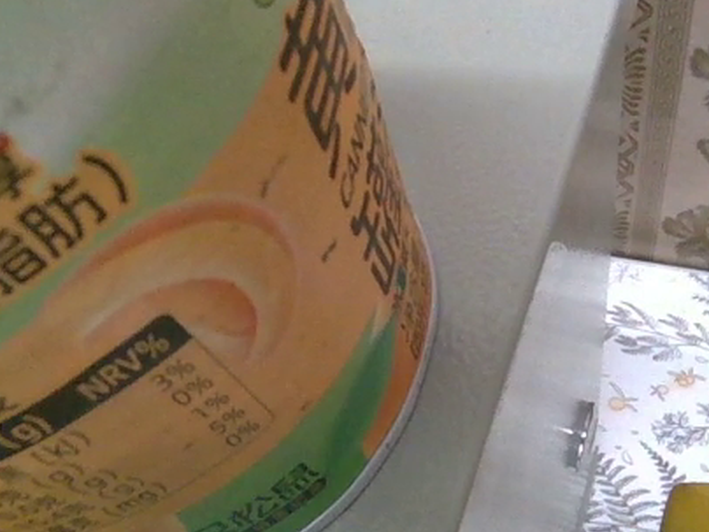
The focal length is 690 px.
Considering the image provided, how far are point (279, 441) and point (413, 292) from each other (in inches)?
0.98

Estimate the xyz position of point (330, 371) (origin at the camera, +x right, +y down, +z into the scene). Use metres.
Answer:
(-0.002, 0.010, 0.065)

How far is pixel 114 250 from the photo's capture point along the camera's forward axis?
0.04 metres

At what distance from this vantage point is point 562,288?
116 mm

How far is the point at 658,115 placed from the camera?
15.14 inches

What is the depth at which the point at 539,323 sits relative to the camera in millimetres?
102

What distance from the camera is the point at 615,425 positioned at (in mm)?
420

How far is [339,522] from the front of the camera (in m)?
0.08

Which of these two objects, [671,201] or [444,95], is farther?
[671,201]

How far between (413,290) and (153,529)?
3.8 centimetres

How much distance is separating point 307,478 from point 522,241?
4.5cm

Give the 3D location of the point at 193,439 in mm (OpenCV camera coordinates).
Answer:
(-13, 14, 56)

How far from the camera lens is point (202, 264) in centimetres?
4.7

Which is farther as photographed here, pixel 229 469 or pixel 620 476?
pixel 620 476

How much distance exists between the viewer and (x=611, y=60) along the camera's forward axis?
11.9 centimetres

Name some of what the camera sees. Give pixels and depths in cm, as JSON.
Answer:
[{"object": "counter", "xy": [502, 69], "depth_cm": 11.4}]

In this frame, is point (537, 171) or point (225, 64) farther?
point (537, 171)
